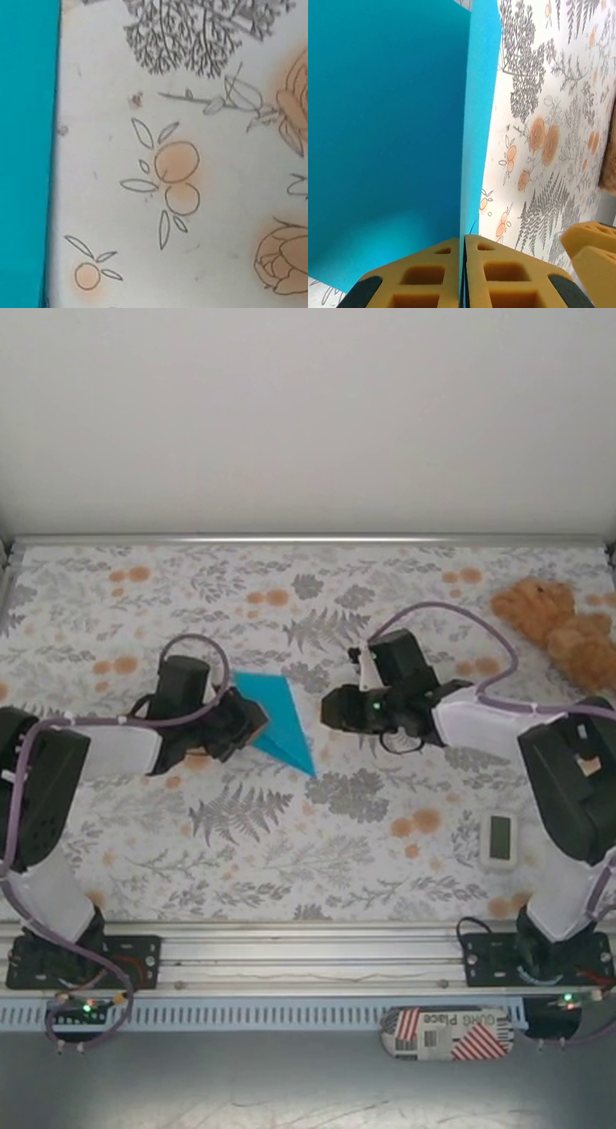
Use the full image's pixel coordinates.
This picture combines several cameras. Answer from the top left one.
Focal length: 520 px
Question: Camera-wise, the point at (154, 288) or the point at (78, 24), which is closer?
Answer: point at (154, 288)

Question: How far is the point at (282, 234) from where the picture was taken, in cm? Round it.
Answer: 13

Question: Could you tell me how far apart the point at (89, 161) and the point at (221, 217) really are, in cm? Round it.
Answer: 4

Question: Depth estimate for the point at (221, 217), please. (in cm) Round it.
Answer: 14

